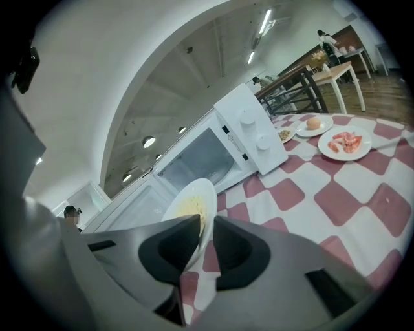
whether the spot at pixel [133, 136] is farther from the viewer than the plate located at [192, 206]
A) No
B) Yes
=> B) Yes
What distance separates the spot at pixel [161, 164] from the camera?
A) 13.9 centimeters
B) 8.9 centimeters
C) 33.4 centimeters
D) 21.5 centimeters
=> C) 33.4 centimeters
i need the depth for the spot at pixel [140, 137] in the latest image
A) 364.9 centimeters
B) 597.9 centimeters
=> A) 364.9 centimeters
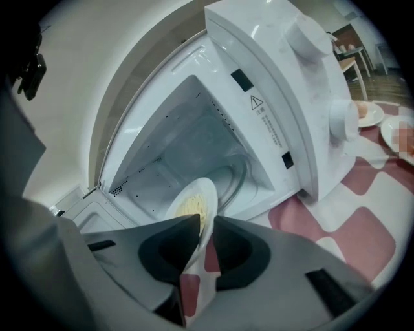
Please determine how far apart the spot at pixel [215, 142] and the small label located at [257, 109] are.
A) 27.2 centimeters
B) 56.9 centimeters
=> A) 27.2 centimeters
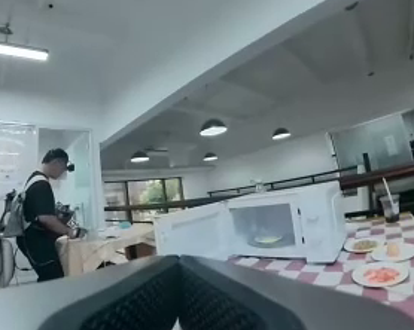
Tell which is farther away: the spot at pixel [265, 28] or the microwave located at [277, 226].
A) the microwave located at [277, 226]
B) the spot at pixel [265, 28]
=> B) the spot at pixel [265, 28]
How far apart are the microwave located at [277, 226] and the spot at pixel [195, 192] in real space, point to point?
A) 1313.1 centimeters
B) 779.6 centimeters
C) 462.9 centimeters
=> C) 462.9 centimeters
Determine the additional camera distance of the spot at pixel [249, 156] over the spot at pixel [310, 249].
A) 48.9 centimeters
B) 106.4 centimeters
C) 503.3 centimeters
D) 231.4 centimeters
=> C) 503.3 centimeters
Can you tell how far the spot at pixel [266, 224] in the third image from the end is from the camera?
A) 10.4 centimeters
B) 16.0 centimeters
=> B) 16.0 centimeters
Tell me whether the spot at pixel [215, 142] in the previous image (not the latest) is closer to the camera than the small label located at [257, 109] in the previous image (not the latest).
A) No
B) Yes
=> A) No
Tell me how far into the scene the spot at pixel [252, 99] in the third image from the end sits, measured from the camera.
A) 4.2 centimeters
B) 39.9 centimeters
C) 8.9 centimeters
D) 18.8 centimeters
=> D) 18.8 centimeters
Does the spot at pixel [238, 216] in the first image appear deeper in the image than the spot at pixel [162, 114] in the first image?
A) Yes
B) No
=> B) No
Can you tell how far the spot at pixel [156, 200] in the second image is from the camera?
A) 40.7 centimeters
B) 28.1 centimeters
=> B) 28.1 centimeters
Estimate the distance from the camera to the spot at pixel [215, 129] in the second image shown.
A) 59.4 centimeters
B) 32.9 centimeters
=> B) 32.9 centimeters
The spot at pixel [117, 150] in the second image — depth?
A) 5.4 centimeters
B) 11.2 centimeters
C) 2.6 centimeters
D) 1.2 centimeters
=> B) 11.2 centimeters
